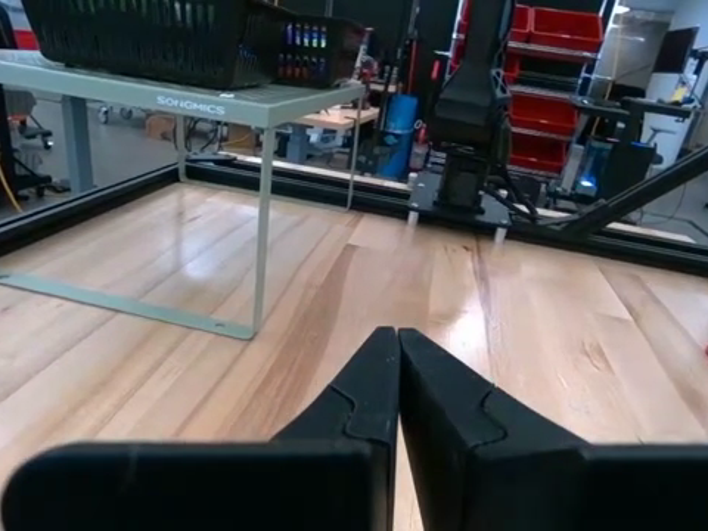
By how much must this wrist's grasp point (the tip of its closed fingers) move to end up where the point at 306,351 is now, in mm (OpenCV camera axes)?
(-42, 38, 209)

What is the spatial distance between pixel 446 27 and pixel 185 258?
3.596m

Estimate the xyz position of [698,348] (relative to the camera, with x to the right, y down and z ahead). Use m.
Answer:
(0.288, 0.070, 0.395)

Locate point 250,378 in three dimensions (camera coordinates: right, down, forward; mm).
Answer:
(-62, 68, 285)

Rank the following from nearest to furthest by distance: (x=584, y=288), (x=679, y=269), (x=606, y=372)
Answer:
(x=606, y=372)
(x=584, y=288)
(x=679, y=269)

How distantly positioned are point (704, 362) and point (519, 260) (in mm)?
199

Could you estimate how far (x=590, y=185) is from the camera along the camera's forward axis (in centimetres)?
348.6

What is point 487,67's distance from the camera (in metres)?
0.516

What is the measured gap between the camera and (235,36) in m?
0.282

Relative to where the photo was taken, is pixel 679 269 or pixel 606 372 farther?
pixel 679 269

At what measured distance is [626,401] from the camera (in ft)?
1.029

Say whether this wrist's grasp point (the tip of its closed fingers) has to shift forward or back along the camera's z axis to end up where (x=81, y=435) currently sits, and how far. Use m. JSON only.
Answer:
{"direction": "forward", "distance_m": 0.120}

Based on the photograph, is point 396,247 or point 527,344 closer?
point 527,344

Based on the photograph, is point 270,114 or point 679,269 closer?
point 270,114

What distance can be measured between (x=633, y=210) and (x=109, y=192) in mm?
591

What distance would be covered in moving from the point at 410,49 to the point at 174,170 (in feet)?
10.779

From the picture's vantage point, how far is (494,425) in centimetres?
6.2

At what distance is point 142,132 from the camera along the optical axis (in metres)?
3.727

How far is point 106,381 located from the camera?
266mm

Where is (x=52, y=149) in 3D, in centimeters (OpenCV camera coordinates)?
(-193.8, -74.3, 305.1)

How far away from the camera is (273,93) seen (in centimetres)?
32.2

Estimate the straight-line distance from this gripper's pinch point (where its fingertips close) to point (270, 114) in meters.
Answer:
0.194

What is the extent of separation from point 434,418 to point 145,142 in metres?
3.863

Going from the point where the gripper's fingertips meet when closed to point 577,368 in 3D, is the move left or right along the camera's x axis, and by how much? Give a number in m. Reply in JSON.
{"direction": "right", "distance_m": 0.152}

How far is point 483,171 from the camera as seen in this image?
0.569m

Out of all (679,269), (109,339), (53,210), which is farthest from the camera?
(679,269)

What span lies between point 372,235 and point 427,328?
196mm
